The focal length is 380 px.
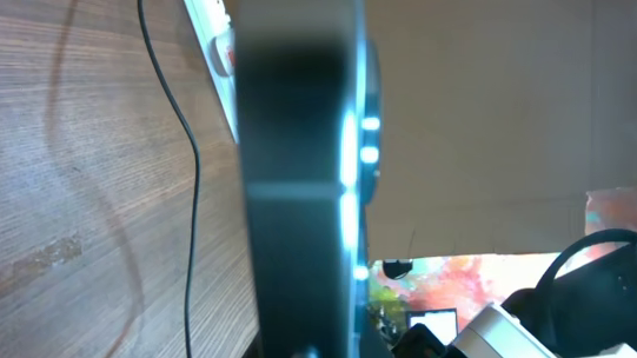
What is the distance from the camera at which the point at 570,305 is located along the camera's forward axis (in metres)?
0.21

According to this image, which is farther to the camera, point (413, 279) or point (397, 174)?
point (413, 279)

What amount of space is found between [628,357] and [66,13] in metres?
0.37

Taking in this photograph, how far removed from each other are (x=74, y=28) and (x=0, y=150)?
10.9cm

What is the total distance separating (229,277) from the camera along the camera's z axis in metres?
0.48

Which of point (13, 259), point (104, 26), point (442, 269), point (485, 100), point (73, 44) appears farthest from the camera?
point (442, 269)

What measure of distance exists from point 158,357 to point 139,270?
8.4 centimetres

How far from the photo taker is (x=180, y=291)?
382mm

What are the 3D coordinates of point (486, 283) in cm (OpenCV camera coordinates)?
(115.0, 71.1, 258.3)

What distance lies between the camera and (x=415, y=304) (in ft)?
8.80

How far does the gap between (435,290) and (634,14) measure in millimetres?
2163

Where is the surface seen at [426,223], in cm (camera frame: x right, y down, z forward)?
(28.2, 11.5, 99.0)

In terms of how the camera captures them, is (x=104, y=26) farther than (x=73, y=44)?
Yes

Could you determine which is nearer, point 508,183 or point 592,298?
point 592,298

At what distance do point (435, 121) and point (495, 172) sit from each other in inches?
7.78

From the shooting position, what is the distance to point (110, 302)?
0.959ft

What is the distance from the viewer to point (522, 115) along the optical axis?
0.89 meters

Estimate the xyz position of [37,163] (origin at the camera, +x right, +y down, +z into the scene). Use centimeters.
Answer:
(-17.9, -1.0, 24.2)

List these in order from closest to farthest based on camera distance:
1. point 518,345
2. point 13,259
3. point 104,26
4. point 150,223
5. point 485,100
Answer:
point 518,345
point 13,259
point 104,26
point 150,223
point 485,100

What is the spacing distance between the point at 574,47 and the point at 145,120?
0.91 m

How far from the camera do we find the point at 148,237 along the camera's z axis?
341mm

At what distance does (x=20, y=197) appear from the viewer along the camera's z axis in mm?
231

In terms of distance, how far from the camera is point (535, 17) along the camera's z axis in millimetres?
824
